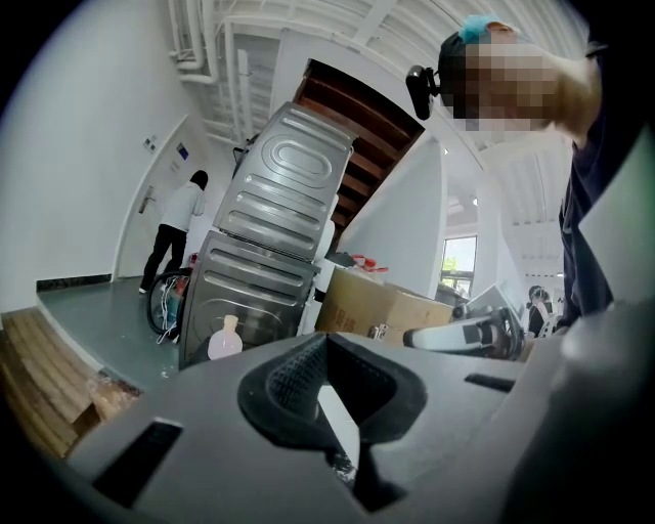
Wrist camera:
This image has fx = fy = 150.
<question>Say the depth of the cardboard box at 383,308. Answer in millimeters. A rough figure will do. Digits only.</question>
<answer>549</answer>
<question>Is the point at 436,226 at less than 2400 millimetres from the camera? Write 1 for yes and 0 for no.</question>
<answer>1</answer>
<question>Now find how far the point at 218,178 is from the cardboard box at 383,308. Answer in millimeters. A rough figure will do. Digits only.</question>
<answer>3566</answer>
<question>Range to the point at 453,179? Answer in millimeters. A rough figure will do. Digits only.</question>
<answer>1465</answer>
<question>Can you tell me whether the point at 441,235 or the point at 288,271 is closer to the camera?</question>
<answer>point at 288,271</answer>
